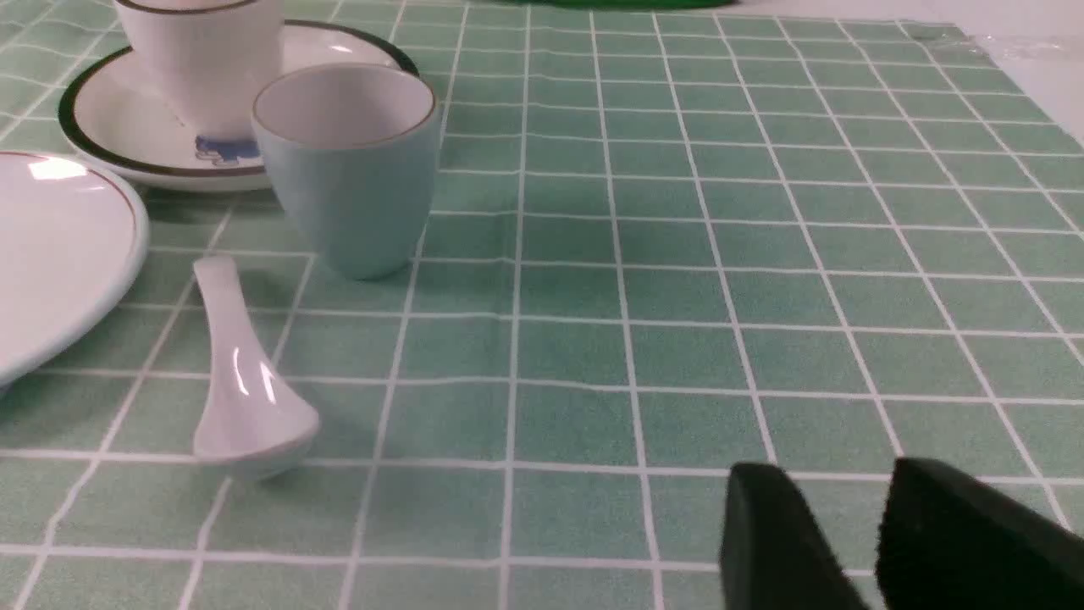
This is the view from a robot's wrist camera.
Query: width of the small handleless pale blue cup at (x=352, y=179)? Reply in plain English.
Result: The estimated width of the small handleless pale blue cup at (x=352, y=179) is 6.7 cm.
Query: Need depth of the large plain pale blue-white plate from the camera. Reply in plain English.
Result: The depth of the large plain pale blue-white plate is 34.2 cm.
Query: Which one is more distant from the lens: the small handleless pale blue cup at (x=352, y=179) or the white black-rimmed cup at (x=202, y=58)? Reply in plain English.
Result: Of the small handleless pale blue cup at (x=352, y=179) and the white black-rimmed cup at (x=202, y=58), the more remote from the camera is the white black-rimmed cup.
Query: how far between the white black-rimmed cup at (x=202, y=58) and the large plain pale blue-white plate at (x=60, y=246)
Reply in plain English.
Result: From the white black-rimmed cup at (x=202, y=58) to the large plain pale blue-white plate it is 11.0 cm.
